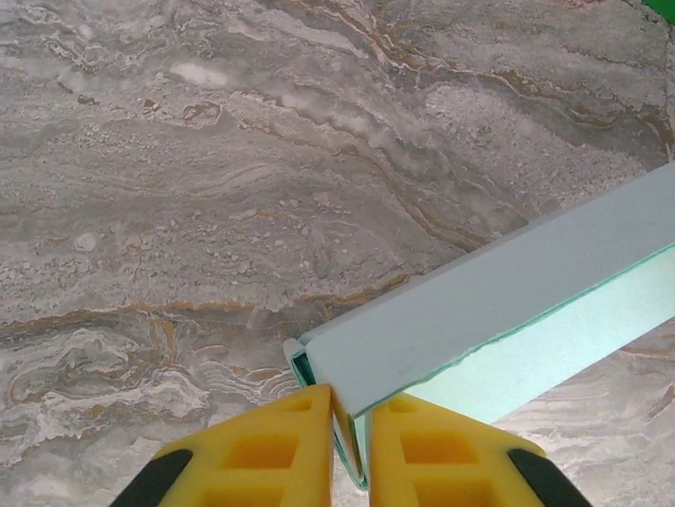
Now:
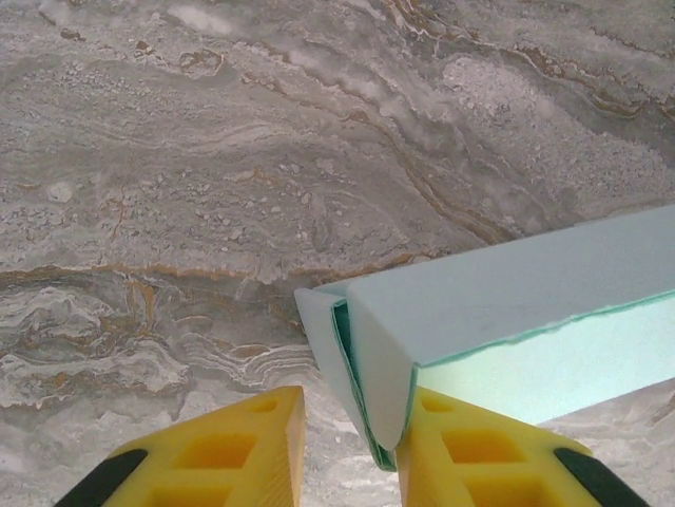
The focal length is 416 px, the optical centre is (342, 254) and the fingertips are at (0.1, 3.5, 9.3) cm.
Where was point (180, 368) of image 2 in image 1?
[202, 394]
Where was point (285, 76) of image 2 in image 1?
[279, 119]
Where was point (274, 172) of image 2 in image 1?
[275, 208]
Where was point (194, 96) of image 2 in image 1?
[198, 145]
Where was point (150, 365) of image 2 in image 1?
[174, 394]
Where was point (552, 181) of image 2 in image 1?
[535, 194]
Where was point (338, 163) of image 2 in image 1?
[333, 195]
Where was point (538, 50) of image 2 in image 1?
[514, 72]
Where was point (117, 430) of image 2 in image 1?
[149, 454]
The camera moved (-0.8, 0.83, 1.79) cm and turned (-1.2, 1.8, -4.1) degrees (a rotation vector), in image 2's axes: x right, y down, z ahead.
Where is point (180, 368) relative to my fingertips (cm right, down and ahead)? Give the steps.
In image 1: (202, 394)
Lens distortion: small
Corrected for the turn = (202, 394) rotated by (1.2, -1.8, 4.1) degrees = (179, 375)
Parallax in y = 375 - 368 = 7 px, too small to triangulate
Depth ≈ 18.5 cm
Right of the camera = (x - centre x) * depth / focal length = (180 - 342) * 18.5 / 416 = -7.2 cm
Down from the camera = (y - centre y) * depth / focal length = (368 - 254) * 18.5 / 416 = 5.1 cm
From the fingertips = (right, down, depth) - fingertips = (-7.2, 5.1, 18.5) - (0.1, 3.5, 9.3) = (-7.3, 1.6, 9.2) cm
Would closing now pinch that exact spot? no
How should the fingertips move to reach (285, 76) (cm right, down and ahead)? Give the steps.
In image 1: (279, 119)
Lens distortion: small
Corrected for the turn = (279, 119) rotated by (1.2, -1.8, 4.1) degrees = (275, 104)
Parallax in y = 104 - 76 = 28 px
Pixels from centre = 104 - 254 = -150 px
Depth = (focal length * move down - pixels from centre * move ahead) / parallax = (416 * 0.83 - (-150) * 1.79) / 28 = (345.28 - (-268.5)) / 28 = 613.78 / 28 = 21.9 cm
Right of the camera = (x - centre x) * depth / focal length = (285 - 342) * 21.9 / 416 = -3.0 cm
Down from the camera = (y - centre y) * depth / focal length = (76 - 254) * 21.9 / 416 = -9.4 cm
From the fingertips = (right, down, depth) - fingertips = (-3.0, -9.4, 21.9) - (0.1, 3.5, 9.3) = (-3.1, -12.9, 12.6) cm
Would closing now pinch that exact spot? no
